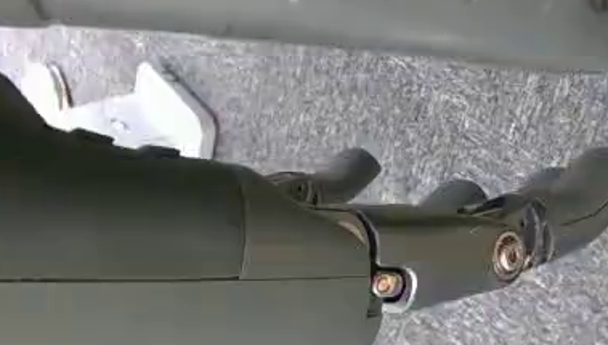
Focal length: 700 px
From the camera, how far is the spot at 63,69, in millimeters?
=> 1538 mm
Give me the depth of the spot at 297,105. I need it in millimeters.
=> 919 mm
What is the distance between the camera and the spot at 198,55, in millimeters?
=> 1114 mm
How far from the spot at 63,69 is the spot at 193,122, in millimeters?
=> 590 mm
